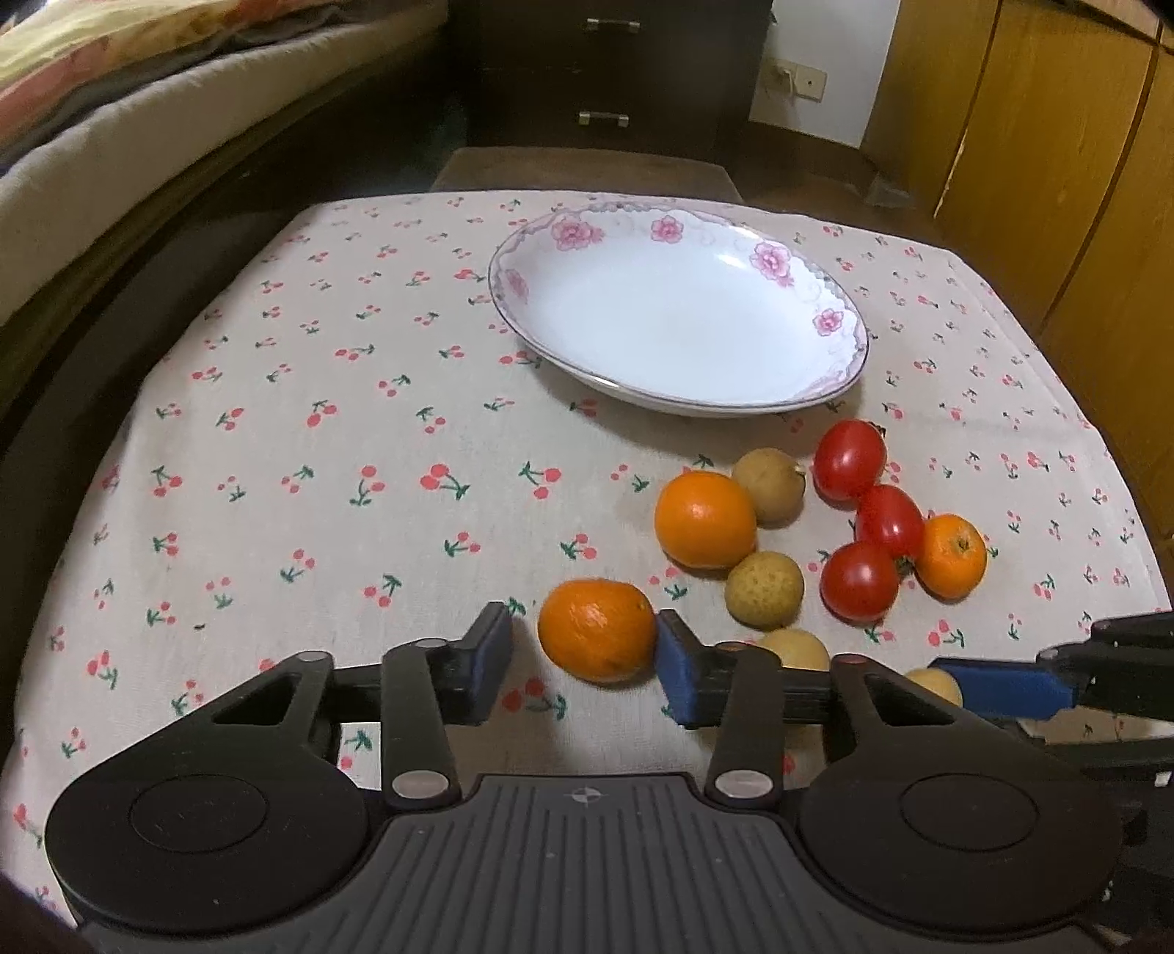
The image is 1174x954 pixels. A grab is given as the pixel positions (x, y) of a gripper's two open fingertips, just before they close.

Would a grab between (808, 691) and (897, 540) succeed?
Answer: No

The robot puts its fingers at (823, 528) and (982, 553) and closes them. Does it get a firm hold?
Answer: Yes

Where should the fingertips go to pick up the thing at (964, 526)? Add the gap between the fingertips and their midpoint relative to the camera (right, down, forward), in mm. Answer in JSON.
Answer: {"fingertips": [[821, 537], [982, 586]], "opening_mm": 83, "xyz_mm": [130, 27, 193]}

